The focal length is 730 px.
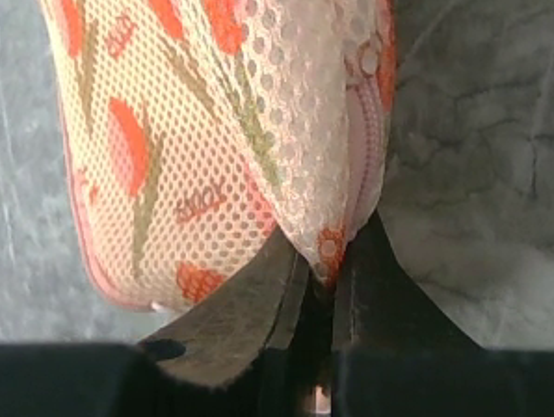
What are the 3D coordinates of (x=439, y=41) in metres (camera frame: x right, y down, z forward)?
(0.034, -0.035, 0.150)

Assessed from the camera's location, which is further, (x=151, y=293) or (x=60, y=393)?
(x=151, y=293)

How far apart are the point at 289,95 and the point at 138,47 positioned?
0.315ft

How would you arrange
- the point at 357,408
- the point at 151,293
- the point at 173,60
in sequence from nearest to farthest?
the point at 357,408 → the point at 173,60 → the point at 151,293

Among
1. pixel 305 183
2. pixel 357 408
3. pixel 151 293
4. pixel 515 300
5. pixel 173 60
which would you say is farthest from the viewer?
pixel 151 293

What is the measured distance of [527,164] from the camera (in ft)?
0.463

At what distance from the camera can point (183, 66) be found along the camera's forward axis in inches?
6.89

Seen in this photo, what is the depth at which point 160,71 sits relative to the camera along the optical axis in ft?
0.606

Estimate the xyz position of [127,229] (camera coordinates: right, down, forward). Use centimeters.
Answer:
(-4.2, 0.5, 21.4)

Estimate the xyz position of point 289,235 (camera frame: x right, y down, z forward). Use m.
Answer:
(0.002, 0.004, 0.115)

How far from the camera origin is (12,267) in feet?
1.638

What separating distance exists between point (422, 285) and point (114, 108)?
100 mm

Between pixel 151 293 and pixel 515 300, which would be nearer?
pixel 515 300

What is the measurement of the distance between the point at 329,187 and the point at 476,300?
0.229ft

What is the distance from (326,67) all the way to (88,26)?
0.123m

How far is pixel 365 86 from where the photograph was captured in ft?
0.370

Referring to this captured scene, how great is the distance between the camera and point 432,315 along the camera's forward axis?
8.7 cm

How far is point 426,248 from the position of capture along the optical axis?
17.3cm

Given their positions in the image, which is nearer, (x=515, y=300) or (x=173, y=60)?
(x=515, y=300)

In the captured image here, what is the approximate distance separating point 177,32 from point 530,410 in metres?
0.151

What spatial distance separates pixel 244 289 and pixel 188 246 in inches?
3.62

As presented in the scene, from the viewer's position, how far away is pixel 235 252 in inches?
6.83

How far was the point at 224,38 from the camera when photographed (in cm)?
10.7
